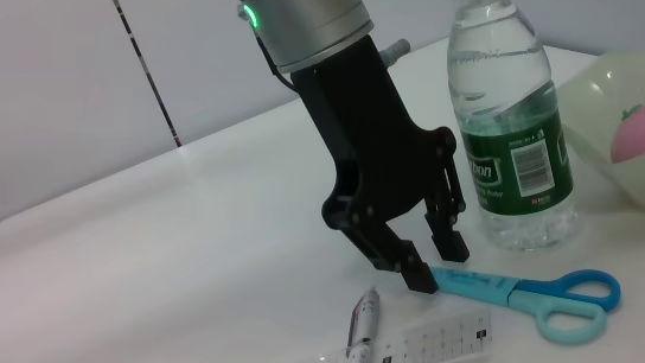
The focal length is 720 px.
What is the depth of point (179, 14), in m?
0.79
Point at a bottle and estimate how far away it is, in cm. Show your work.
Position in the image: (502, 87)
Edges: (455, 112), (555, 89)
Span in pixels = √((555 - 455)² + (112 - 89)²) = 103 px
Real span ≈ 5.7 cm
Distance = focal length × real span / span in pixels = 720 × 5.7 / 103 = 39.8 cm
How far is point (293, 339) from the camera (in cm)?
42.5
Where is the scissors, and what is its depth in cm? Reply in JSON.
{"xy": [538, 298], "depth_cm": 39.0}
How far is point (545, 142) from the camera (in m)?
0.40
